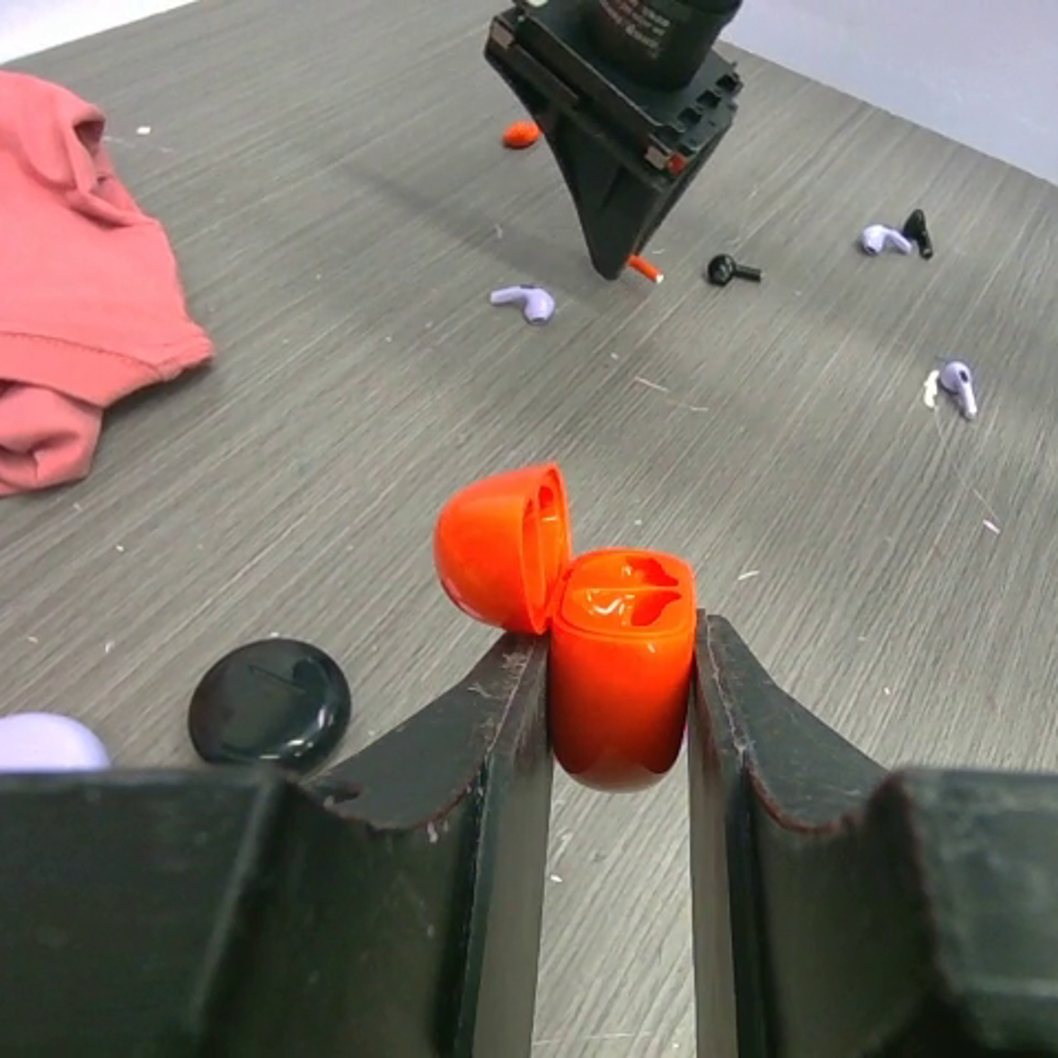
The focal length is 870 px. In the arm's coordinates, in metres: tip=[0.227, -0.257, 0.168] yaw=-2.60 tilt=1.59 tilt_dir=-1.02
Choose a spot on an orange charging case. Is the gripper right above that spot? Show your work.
Orange charging case: pixel (613, 607)
Going straight down, the gripper lands at: (613, 630)
Offset right in the picture ≈ -0.003 m
Offset up in the picture ≈ -0.012 m (measured parallel to the ground, though from here the point appears above the landing spot)
Picture right, in the arm's axes = (cos(yaw), sin(yaw)) = (cos(-2.60), sin(-2.60)) = (-0.857, -0.516)
Picture up, in the arm's axes = (-sin(yaw), cos(yaw)) = (0.516, -0.857)
Move = offset right * picture right + offset up * picture up = -0.003 * (-0.857, -0.516) + (-0.012) * (0.516, -0.857) = (-0.004, 0.012) m
Goal = tip + move = (0.227, -0.257) + (-0.004, 0.012) = (0.223, -0.245) m
Length of the move = sqrt((-0.004)^2 + 0.012^2) = 0.013 m
Lined up (within 0.02 m)? 0.013 < 0.02, so yes
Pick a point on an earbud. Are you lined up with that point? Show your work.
Earbud: pixel (534, 298)
Going straight down, the gripper lands at: (613, 630)
Offset right in the picture ≈ -0.028 m
Offset up in the picture ≈ 0.279 m
Picture right, in the arm's axes = (cos(yaw), sin(yaw)) = (cos(-2.60), sin(-2.60)) = (-0.857, -0.516)
Picture up, in the arm's axes = (-sin(yaw), cos(yaw)) = (0.516, -0.857)
Move = offset right * picture right + offset up * picture up = -0.028 * (-0.857, -0.516) + 0.279 * (0.516, -0.857) = (0.168, -0.225) m
Goal = tip + move = (0.227, -0.257) + (0.168, -0.225) = (0.395, -0.482) m
Length of the move = sqrt(0.168^2 + (-0.225)^2) = 0.281 m
Lined up (within 0.02 m)? 0.281 >= 0.02, so no
